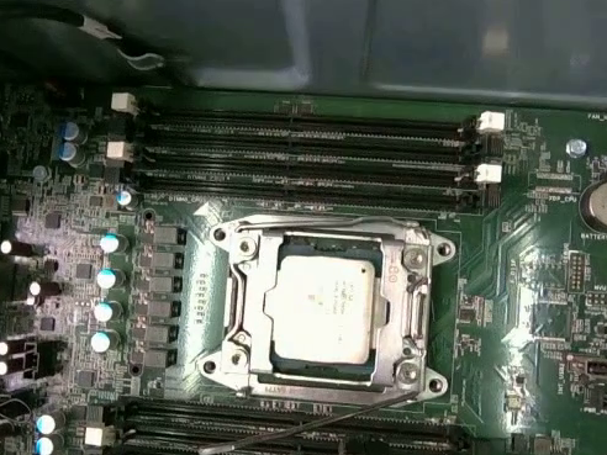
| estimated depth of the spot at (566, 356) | 0.19 metres |
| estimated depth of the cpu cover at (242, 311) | 0.20 metres |
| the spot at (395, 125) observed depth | 0.21 metres |
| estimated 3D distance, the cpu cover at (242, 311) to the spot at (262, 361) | 0.02 metres |
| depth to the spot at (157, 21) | 0.18 metres |
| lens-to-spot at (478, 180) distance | 0.19 metres |
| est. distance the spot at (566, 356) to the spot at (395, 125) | 0.12 metres |
